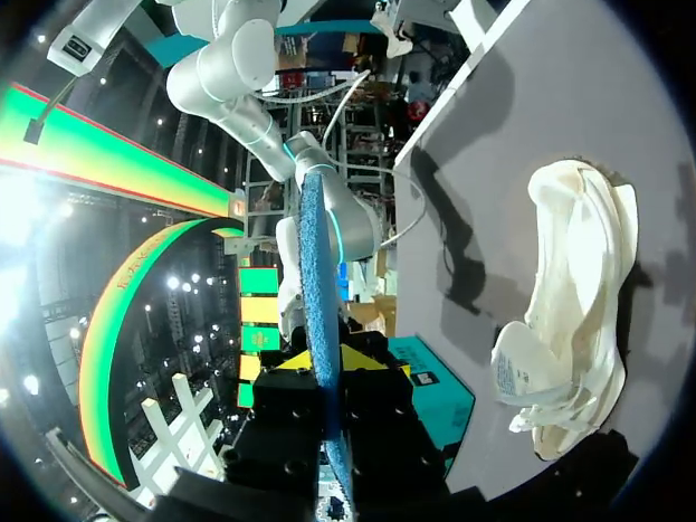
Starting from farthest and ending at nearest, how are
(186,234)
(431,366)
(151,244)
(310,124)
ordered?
1. (186,234)
2. (151,244)
3. (310,124)
4. (431,366)

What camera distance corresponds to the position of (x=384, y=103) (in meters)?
2.279

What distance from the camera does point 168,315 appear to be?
4.324 metres

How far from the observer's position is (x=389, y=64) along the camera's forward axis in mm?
2692

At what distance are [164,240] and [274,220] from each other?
143.20 inches

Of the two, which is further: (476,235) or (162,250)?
(162,250)

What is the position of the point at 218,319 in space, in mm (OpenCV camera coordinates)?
(-3992, 1804, 6378)

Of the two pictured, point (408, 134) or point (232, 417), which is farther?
point (232, 417)

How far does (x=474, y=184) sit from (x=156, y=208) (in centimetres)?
610.2

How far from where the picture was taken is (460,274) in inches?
17.60

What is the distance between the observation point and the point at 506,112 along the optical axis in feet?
0.796

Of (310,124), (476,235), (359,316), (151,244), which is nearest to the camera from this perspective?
(476,235)

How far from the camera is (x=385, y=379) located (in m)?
0.076

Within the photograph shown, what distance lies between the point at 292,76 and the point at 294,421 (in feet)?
21.722

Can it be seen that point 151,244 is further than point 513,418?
Yes

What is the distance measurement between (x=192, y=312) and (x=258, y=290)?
7.898 ft

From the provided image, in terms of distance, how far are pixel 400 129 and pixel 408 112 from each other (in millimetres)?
237

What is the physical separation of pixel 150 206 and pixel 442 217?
594.3 centimetres

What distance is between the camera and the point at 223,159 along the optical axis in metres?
6.245

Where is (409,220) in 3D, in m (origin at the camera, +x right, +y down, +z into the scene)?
(0.208, -0.136, 0.775)

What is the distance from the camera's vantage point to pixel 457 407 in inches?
13.57

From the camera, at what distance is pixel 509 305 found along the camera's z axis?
0.289m

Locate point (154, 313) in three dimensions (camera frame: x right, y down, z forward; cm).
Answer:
(-427.9, 118.0, 385.8)
